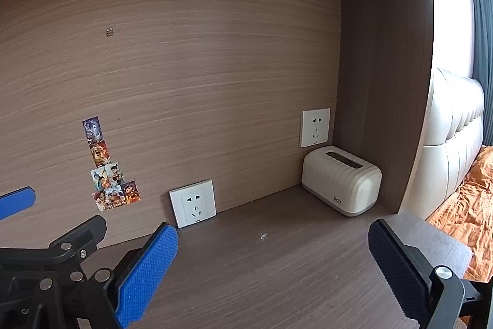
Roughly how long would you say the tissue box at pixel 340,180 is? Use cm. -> 18.5 centimetres end to end.
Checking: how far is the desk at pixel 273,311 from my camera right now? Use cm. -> 28.1 centimetres from the camera.
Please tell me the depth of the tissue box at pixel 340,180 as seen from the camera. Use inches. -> 18.2 inches, roughly.
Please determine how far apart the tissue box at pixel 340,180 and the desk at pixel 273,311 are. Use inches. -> Estimated: 11.1 inches.
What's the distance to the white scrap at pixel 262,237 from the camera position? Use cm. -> That's 42.2 centimetres.
